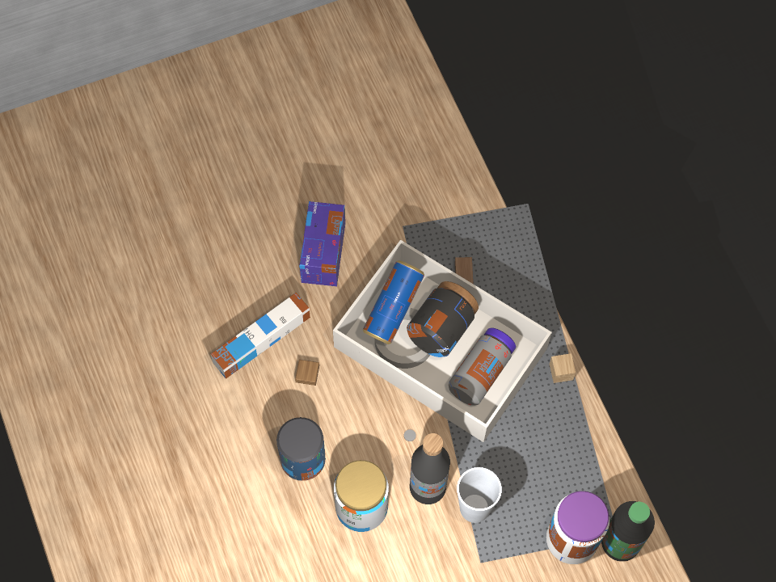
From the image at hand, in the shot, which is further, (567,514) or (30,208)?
(30,208)

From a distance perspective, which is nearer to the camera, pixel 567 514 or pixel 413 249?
pixel 567 514

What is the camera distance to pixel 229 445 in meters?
2.455

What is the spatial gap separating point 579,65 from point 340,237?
3.784 ft

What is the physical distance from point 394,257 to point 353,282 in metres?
0.092

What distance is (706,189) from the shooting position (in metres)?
3.340

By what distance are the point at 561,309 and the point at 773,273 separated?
477 millimetres

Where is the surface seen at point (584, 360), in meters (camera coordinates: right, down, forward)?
(0.418, 0.147, 3.174)

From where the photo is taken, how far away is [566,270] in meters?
3.257

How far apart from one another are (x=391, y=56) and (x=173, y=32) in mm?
400

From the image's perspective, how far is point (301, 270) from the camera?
99.42 inches

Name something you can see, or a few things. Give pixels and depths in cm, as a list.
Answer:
- can [394, 301]: 245.4 cm
- jar [361, 495]: 228.9 cm

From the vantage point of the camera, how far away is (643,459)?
308.7 centimetres

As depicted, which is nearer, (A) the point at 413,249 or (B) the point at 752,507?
(A) the point at 413,249

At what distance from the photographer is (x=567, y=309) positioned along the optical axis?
3220 millimetres

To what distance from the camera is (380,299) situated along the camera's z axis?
2.466m

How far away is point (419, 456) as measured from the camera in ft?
7.465

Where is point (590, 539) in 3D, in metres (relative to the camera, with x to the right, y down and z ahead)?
(0.305, 0.374, 2.249)
